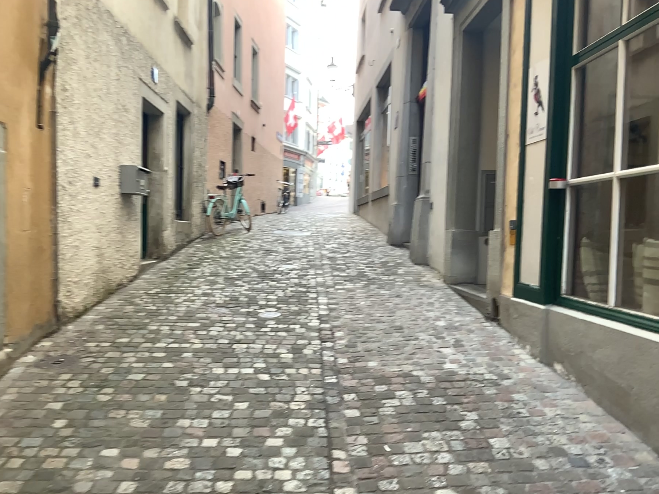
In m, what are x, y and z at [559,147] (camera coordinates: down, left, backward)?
(-0.65, -1.50, -3.84)

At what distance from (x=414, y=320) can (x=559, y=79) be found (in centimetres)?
216

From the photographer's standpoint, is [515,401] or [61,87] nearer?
[515,401]

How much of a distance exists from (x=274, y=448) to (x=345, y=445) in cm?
34

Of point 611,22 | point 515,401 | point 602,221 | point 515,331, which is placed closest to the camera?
point 515,401

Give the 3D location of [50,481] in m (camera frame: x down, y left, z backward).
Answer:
(0.98, 1.16, -2.40)

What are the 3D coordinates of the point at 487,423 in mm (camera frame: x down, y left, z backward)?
(908, -813, -3002)

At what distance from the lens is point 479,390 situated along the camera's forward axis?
3418mm

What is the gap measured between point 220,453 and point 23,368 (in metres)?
1.70

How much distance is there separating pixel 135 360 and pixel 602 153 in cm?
332

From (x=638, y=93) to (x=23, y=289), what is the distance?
4.26m

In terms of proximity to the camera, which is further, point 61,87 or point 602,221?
point 61,87

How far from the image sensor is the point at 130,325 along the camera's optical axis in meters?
4.60

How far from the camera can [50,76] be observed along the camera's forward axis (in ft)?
14.0

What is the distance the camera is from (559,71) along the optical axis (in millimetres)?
3785

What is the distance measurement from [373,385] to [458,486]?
44.7 inches

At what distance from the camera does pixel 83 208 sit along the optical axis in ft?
16.0

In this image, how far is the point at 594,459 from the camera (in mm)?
2624

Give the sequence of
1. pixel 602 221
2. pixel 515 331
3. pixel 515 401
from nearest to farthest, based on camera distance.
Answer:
pixel 515 401 → pixel 602 221 → pixel 515 331

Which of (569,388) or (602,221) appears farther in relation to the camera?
(602,221)

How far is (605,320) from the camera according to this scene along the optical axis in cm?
316

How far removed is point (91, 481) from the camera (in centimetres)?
241

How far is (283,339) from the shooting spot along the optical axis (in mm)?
4394
